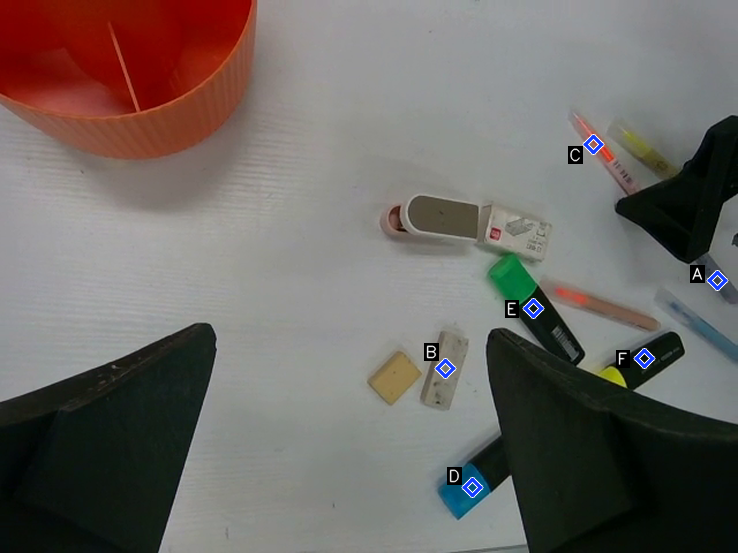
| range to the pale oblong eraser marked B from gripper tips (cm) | 19.2 |
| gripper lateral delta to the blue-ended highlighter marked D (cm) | 8.3 to the right |
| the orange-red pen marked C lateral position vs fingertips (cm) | 19.5 to the right |
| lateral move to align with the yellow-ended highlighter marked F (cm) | 23.5 to the right |
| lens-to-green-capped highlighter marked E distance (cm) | 34.0 |
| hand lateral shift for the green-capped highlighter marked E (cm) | 13.2 to the right |
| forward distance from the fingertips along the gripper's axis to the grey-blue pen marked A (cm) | 17.3 |
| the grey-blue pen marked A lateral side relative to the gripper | right |
